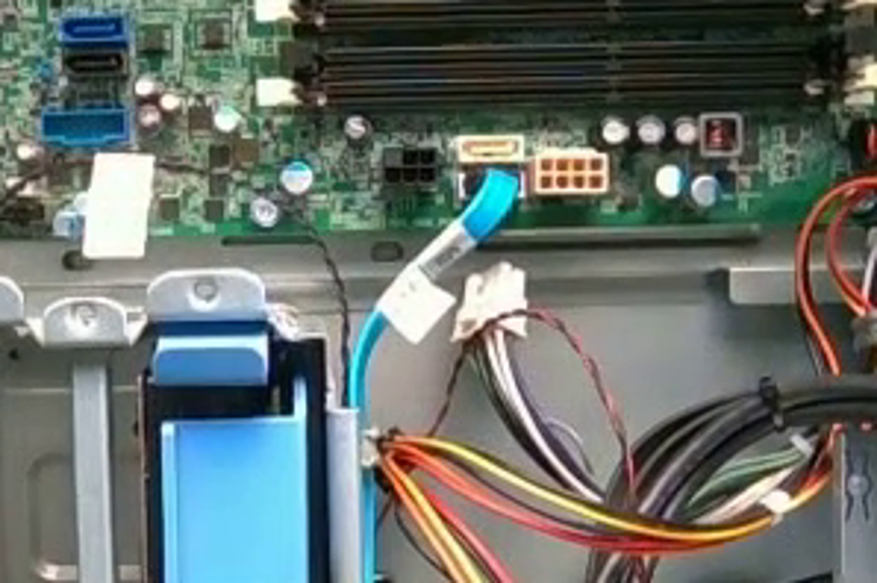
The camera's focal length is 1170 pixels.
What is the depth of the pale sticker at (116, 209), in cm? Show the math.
Real span ≈ 2.3 cm
Edge pixels: (113, 256), (121, 154)
Span in pixels = sqrt((121 - 113)^2 + (256 - 154)^2) = 102 px
Distance from the camera = focal length * real span / span in pixels = 1170 * 2.3 / 102 = 26.4 cm
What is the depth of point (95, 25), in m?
0.30
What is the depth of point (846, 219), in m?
0.31
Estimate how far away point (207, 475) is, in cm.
17.2
